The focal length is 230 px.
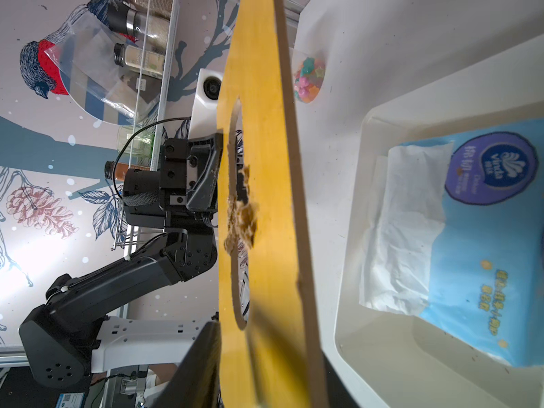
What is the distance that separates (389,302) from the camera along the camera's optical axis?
0.200 meters

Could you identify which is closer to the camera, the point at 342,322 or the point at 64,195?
the point at 342,322

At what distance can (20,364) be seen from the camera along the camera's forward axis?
1.900 feet

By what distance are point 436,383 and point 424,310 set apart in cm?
7.5

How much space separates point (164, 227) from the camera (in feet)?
0.920

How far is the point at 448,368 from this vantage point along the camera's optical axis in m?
0.219

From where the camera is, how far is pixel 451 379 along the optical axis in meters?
0.211

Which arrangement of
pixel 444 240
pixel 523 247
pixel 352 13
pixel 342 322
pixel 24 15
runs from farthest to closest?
pixel 24 15
pixel 352 13
pixel 342 322
pixel 444 240
pixel 523 247

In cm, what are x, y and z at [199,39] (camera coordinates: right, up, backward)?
(-20.2, 42.5, -61.4)

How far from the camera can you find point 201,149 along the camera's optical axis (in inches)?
8.05

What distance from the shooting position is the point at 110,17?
1.538 feet

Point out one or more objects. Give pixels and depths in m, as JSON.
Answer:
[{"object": "tissue paper", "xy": [496, 254], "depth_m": 0.147}]

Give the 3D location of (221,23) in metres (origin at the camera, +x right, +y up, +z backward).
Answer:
(-0.144, 0.472, -0.626)

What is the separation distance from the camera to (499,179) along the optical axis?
15.1cm

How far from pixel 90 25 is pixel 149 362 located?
0.625m

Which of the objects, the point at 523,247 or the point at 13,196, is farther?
the point at 13,196

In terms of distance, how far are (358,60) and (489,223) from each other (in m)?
0.330

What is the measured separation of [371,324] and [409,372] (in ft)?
0.138
